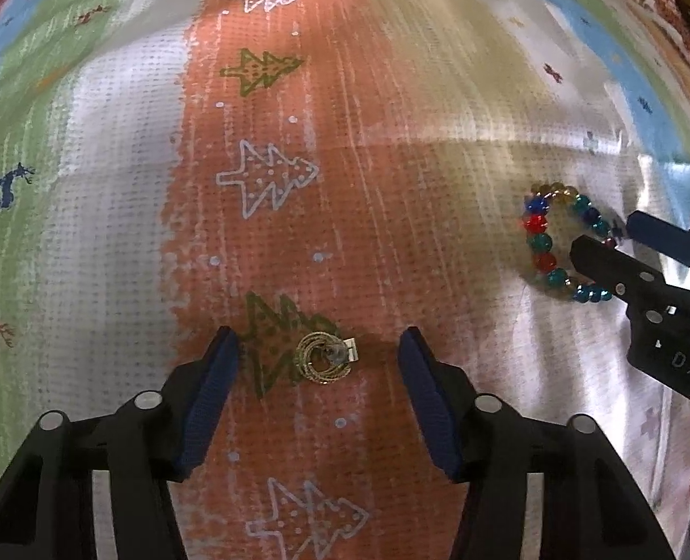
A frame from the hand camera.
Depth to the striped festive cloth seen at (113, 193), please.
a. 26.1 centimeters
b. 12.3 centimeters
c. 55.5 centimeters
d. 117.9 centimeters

b

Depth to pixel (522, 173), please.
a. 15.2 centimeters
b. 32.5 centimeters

a

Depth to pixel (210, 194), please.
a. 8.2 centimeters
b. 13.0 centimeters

b

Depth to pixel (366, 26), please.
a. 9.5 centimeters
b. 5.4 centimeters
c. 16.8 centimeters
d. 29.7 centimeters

c

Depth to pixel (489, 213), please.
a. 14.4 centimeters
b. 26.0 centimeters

a

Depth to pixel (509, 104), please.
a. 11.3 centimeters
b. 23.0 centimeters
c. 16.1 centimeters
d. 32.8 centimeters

c

